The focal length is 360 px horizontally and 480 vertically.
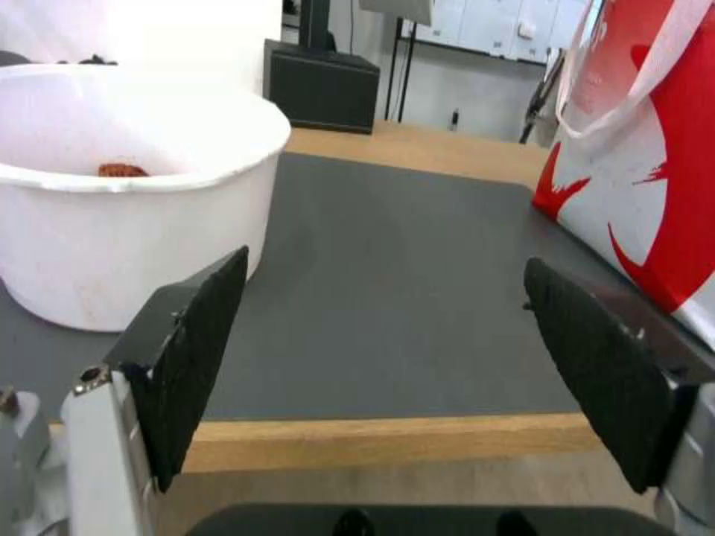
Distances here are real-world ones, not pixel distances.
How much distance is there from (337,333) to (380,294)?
0.06 metres

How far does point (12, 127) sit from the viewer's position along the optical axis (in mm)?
280

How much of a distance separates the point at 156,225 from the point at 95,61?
0.65m

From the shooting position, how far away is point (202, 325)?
9.8 cm

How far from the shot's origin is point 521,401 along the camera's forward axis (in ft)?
0.88

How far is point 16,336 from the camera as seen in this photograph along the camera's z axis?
0.23 m

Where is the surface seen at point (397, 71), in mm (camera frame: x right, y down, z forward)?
(328, -1194, 2881)

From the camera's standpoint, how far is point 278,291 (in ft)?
1.02

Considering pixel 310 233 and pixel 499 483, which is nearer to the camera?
pixel 310 233

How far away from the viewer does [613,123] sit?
365 millimetres

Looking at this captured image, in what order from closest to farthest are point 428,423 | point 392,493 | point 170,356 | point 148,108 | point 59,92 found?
point 170,356, point 428,423, point 59,92, point 148,108, point 392,493

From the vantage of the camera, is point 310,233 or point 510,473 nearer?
point 310,233

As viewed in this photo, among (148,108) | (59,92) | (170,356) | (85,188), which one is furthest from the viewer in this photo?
(148,108)

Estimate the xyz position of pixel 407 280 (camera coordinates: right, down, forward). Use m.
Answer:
(0.051, 0.008, 0.356)

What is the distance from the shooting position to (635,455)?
8.2 centimetres

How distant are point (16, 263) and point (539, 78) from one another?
3.75 m

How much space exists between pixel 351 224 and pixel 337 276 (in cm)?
9.1

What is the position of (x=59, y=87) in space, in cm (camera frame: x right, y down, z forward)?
(-26.2, -12.1, 31.4)

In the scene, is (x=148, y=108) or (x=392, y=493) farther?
(x=392, y=493)

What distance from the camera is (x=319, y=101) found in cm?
65.5

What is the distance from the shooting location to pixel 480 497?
3.474ft

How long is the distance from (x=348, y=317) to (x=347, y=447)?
87 millimetres

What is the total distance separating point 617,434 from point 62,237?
10.26 inches
